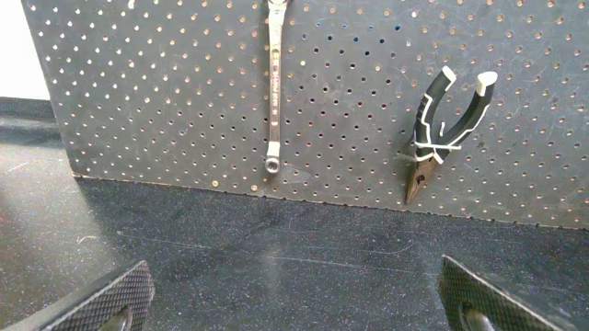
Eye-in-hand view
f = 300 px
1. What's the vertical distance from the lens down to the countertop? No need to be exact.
roughly 0.23 metres
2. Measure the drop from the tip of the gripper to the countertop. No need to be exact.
roughly 0.15 metres
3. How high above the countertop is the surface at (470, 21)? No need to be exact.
roughly 0.22 metres
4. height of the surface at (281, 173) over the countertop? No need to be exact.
roughly 0.04 metres
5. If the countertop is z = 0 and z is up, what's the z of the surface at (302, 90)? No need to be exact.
roughly 0.14 metres
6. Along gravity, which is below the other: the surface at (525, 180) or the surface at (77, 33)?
the surface at (525, 180)
